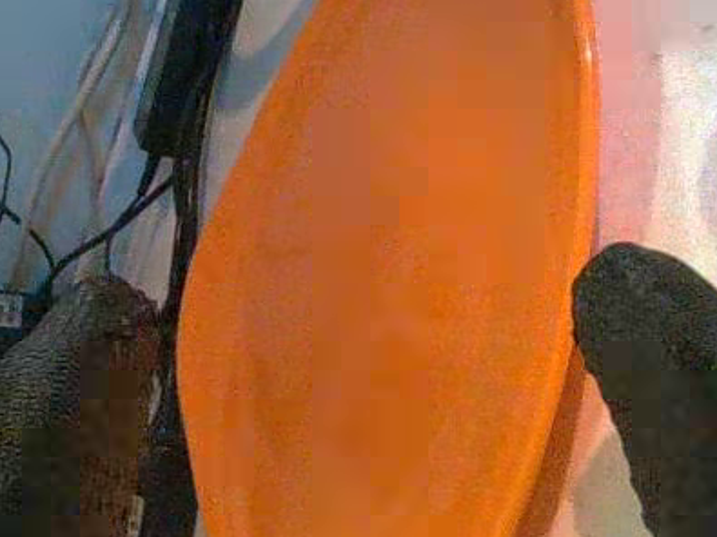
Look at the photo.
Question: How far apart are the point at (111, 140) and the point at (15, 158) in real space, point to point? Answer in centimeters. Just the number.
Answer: 6.7

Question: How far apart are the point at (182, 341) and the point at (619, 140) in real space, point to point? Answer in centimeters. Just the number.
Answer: 23.1

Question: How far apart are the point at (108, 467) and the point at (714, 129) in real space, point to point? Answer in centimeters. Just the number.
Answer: 11.2

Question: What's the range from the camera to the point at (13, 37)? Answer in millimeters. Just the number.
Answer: 447

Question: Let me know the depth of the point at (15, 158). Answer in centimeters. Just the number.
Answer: 48.6

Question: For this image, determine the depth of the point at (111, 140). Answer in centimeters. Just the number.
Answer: 49.5

